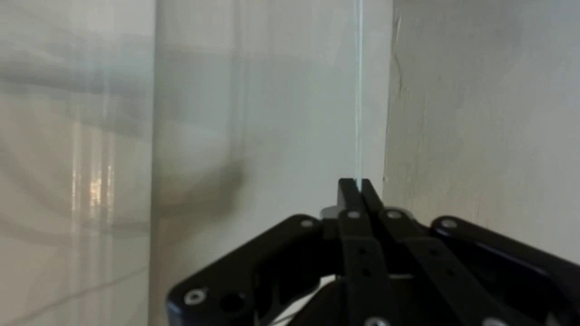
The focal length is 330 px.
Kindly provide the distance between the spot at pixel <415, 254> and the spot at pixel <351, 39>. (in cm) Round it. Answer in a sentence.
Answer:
The straight-line distance between the spot at pixel <415, 254> and the spot at pixel <351, 39> is 33 cm.
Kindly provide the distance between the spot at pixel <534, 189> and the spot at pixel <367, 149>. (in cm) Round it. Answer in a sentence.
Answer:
The straight-line distance between the spot at pixel <534, 189> and the spot at pixel <367, 149> is 18 cm.
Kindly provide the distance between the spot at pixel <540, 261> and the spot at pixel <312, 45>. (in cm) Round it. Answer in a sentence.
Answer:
The straight-line distance between the spot at pixel <540, 261> and the spot at pixel <312, 45> is 30 cm.
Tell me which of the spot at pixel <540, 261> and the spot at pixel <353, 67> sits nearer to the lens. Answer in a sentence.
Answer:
In the depth comparison of the spot at pixel <540, 261> and the spot at pixel <353, 67>, the closer one is the spot at pixel <540, 261>.
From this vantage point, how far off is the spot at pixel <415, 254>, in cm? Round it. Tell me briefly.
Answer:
The depth of the spot at pixel <415, 254> is 10 cm.
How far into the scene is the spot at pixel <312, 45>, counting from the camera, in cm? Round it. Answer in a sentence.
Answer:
In camera coordinates, the spot at pixel <312, 45> has a depth of 35 cm.
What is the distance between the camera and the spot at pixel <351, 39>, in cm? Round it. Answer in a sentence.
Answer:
The camera sees the spot at pixel <351, 39> at a depth of 38 cm.
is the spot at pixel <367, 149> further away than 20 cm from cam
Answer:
Yep
